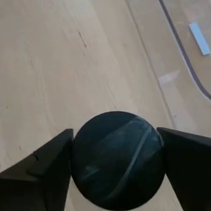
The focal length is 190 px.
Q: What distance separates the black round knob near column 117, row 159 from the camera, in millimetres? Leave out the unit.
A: 90
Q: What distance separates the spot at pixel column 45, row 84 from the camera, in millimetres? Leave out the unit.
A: 210
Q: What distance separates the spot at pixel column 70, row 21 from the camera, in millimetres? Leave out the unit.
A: 230
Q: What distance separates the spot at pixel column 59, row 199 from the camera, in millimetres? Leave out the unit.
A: 76
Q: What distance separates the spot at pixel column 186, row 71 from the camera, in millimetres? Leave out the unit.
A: 210
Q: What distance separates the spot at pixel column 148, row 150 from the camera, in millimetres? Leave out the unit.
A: 92
